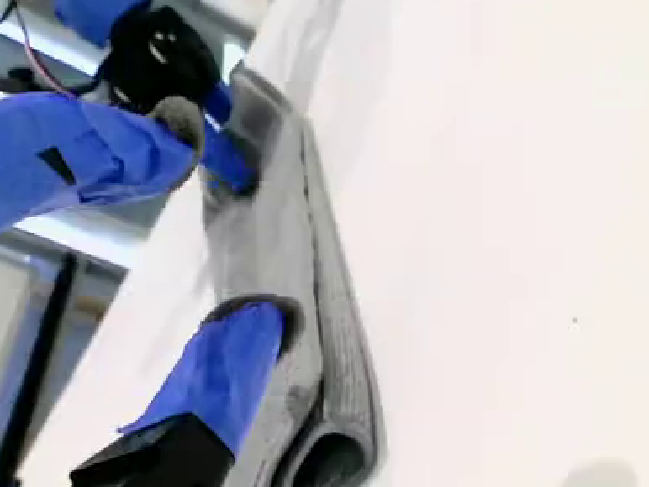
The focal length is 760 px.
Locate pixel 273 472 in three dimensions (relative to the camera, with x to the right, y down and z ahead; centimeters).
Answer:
(-1.8, 8.0, 26.7)

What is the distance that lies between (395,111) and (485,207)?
0.136m

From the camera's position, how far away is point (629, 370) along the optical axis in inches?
7.07

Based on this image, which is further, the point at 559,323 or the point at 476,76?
the point at 476,76

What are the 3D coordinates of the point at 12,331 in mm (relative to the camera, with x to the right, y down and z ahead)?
(-748, 212, 1840)

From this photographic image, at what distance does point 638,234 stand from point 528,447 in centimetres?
6.2

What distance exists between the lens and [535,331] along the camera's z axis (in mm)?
215

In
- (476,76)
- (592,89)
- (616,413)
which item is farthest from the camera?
(476,76)

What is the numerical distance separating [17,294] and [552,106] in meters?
1.810

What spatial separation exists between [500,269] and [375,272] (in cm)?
9.1

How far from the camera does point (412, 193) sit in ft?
1.078

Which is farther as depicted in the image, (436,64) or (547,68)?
(436,64)

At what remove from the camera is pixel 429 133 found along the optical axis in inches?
13.42

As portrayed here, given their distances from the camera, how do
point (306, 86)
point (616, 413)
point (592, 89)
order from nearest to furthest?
point (616, 413) < point (592, 89) < point (306, 86)

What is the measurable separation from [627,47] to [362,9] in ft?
1.085

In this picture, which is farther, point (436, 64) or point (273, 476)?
point (436, 64)

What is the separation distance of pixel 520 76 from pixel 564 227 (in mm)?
86

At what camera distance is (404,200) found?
1.093 ft

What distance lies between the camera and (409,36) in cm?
41.9

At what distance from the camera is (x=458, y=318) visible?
25.4 centimetres

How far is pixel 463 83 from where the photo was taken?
1.092 ft

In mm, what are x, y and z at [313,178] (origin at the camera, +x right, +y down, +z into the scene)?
(-7, -39, 452)

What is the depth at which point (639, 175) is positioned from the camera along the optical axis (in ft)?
0.666
